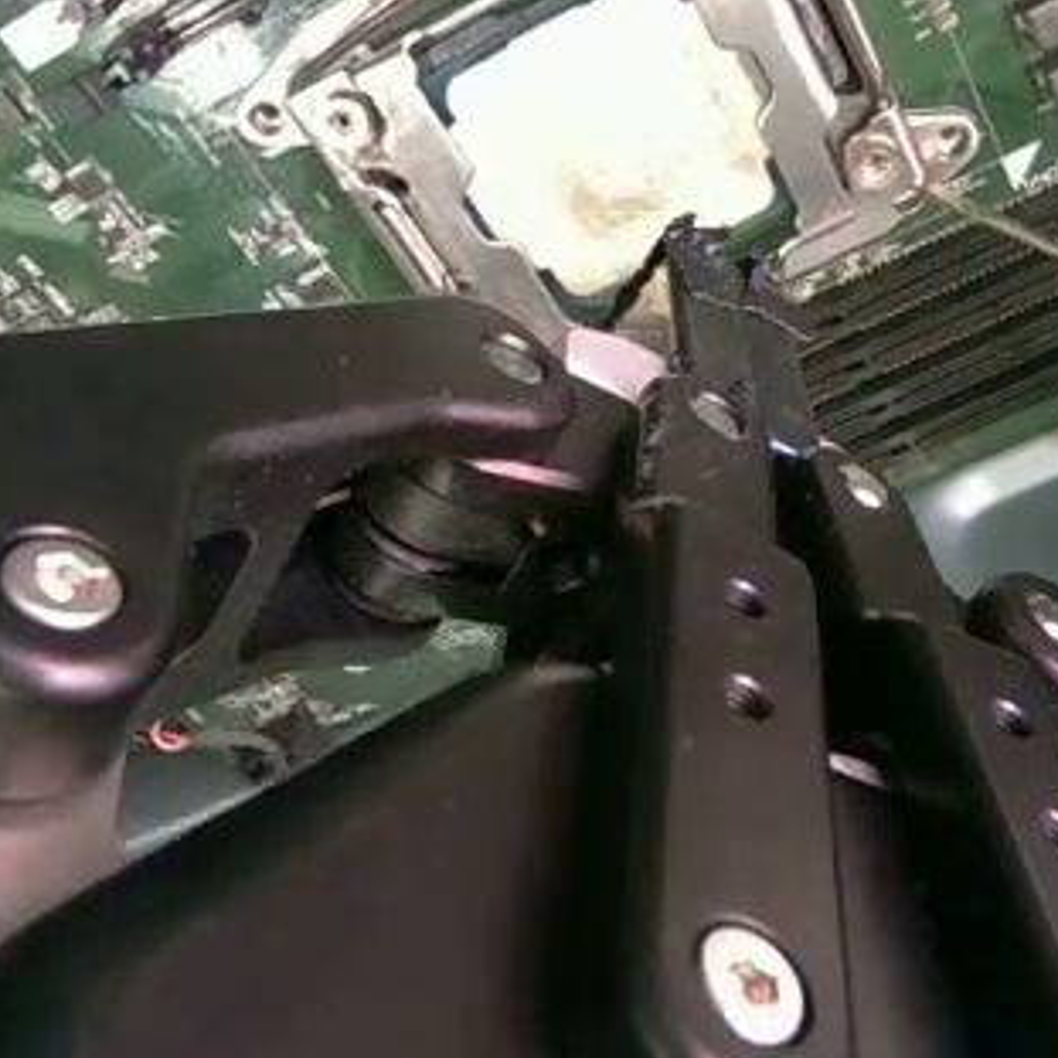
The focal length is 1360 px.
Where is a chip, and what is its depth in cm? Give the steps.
Position in the image: (600, 137)
Endpoints: (476, 206), (744, 72)
Size in pixels = sqrt((744 - 476)^2 + (206 - 72)^2) = 300 px
True size ≈ 4.6 cm
Distance from the camera = focal length * true size / size in pixels = 1360 * 4.6 / 300 = 20.9 cm
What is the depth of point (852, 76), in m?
0.210
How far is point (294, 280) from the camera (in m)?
0.229
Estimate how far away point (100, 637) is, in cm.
6.7
